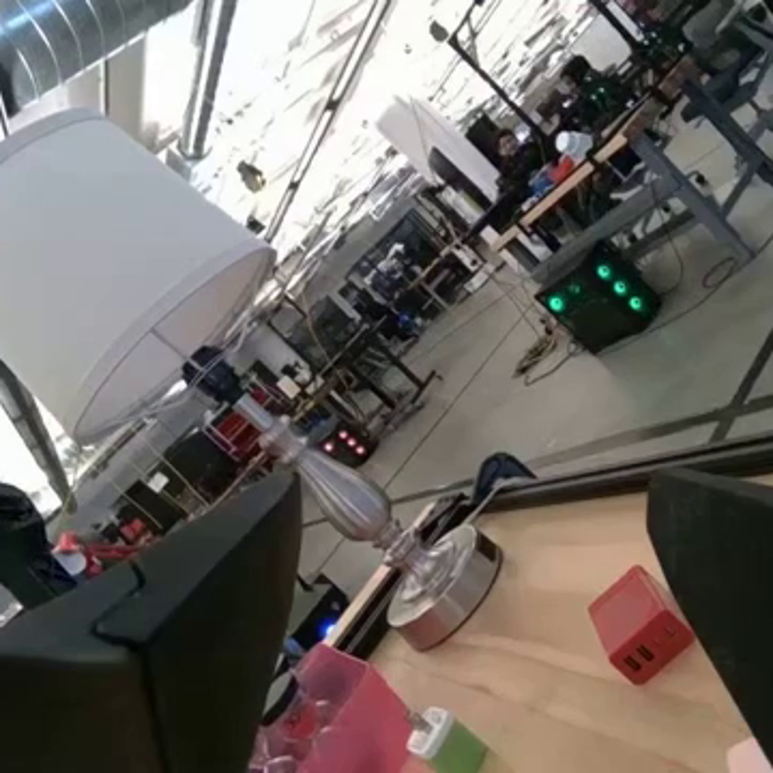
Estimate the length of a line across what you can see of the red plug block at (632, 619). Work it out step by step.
True size: about 5.3 cm
Endpoints: (608, 590), (667, 661)
Size in the image = sqrt((667 - 608)^2 + (661 - 590)^2) = 92 px
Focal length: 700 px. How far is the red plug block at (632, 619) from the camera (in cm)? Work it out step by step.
Depth = focal length * true size / size in the image = 700 * 5.3 / 92 = 40.3 cm
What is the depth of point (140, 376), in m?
0.589
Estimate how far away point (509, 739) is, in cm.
45.3
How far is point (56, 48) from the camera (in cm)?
239.6
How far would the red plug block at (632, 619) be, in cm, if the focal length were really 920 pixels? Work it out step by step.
Depth = focal length * true size / size in the image = 920 * 5.3 / 92 = 53.0 cm
